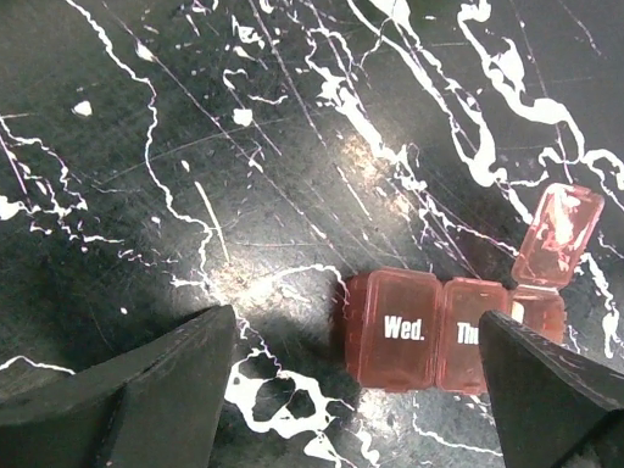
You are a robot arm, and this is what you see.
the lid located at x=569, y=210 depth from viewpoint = 17.2 centimetres
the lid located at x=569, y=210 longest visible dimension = 3.8 centimetres
